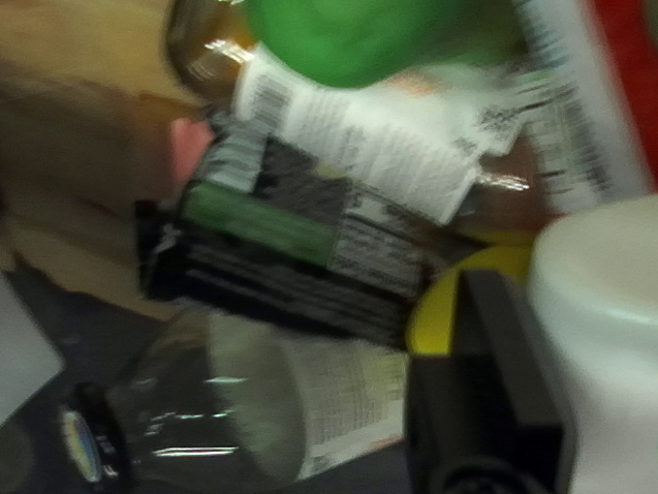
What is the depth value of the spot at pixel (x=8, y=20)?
51.4 cm
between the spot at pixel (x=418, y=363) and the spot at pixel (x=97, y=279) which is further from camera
the spot at pixel (x=97, y=279)
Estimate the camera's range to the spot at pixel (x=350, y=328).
37.3 cm
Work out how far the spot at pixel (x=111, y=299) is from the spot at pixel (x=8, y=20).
16.4 cm
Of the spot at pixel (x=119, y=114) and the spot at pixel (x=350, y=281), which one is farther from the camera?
the spot at pixel (x=119, y=114)
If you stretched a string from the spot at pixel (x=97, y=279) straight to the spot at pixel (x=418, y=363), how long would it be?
48.1 cm
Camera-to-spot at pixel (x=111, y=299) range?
60.4 cm
